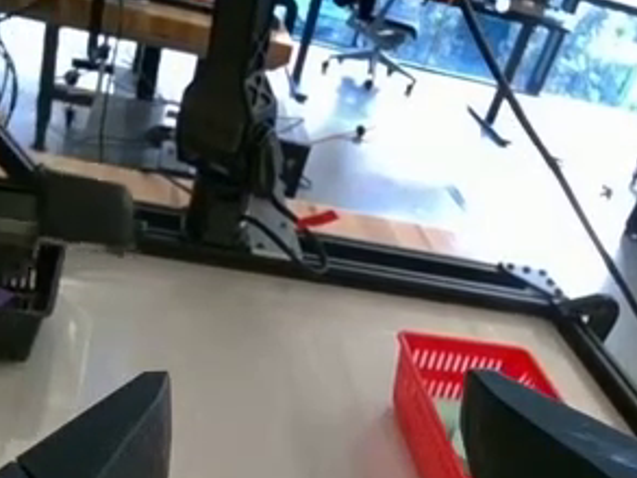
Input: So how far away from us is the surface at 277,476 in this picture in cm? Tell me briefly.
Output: Close to 44.1 cm.
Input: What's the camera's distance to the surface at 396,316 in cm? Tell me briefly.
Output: Looks like 66.3 cm.
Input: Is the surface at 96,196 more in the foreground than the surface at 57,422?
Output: Yes
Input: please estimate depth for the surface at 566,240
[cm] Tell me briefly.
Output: Looks like 312.8 cm.
